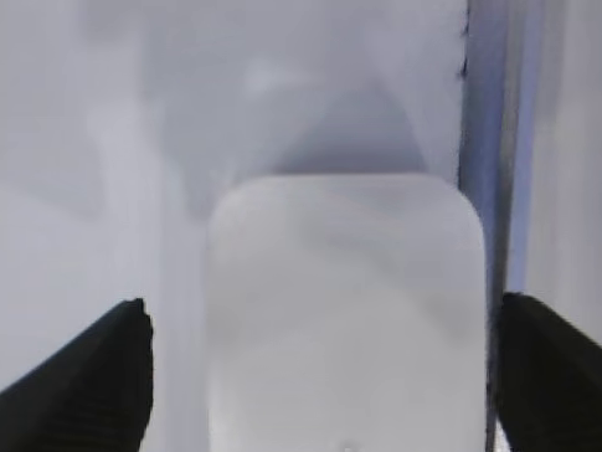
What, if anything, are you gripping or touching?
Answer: Nothing that I can clearly see
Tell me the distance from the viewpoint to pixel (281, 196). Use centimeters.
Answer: 13.9
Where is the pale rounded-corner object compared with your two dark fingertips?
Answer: It is between the two dark fingertips.
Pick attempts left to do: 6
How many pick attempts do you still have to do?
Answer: I have 6 pick attempts left to do.
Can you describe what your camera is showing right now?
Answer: I see a blurry close-up of a pale, rounded-corner object against a whitish-grey background, with two dark gripper fingers at the lower left and right edges.
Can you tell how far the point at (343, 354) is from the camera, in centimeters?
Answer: 14.2
